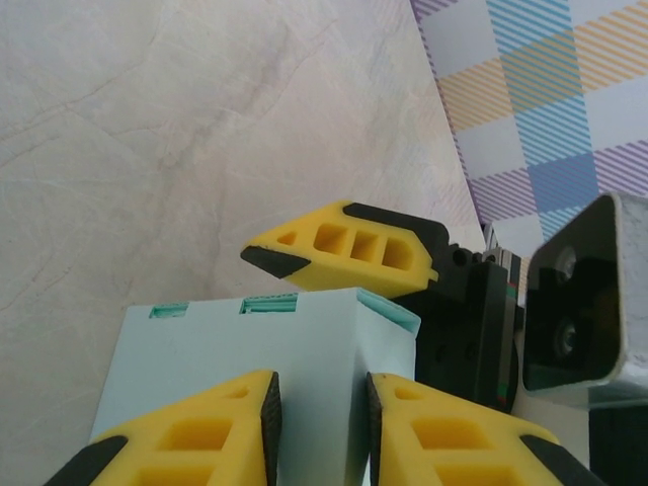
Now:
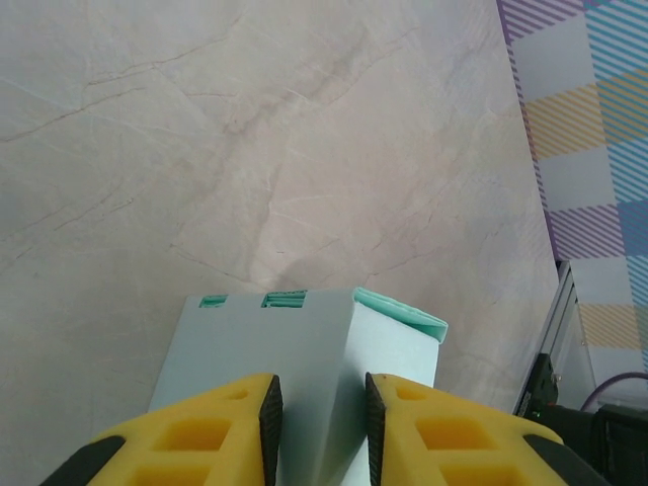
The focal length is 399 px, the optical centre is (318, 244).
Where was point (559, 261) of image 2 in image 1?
[483, 225]
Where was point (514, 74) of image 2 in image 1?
[427, 51]
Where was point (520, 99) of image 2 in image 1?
[435, 76]
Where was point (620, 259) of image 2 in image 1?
[533, 216]
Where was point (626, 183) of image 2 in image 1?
[533, 148]
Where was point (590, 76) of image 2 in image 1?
[494, 50]
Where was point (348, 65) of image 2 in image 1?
[276, 70]
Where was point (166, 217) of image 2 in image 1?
[111, 278]
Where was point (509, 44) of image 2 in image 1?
[419, 22]
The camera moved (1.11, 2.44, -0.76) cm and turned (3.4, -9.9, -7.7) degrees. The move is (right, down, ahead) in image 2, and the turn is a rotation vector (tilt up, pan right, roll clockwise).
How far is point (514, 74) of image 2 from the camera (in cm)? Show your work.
Same point in image 1: (427, 51)
Lens distortion: small
Without the rotation = (427, 51) rotated by (-3.4, 9.9, 7.7) degrees = (527, 89)
Parallax in y = 89 - 74 = 15 px
Pixels from centre = 89 - 244 = -155 px
Depth = (focal length * move down - pixels from centre * move ahead) / parallax = (399 * 2.44 - (-155) * (-0.76)) / 15 = (973.56 - 117.8) / 15 = 855.76 / 15 = 57.1 cm
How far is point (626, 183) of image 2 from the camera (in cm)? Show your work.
Same point in image 1: (533, 148)
Lens distortion: small
Without the rotation = (533, 148) rotated by (-3.4, 9.9, 7.7) degrees = (640, 200)
Parallax in y = 200 - 183 = 17 px
Pixels from centre = 200 - 244 = -44 px
Depth = (focal length * move down - pixels from centre * move ahead) / parallax = (399 * 2.44 - (-44) * (-0.76)) / 17 = (973.56 - 33.44) / 17 = 940.12 / 17 = 55.3 cm
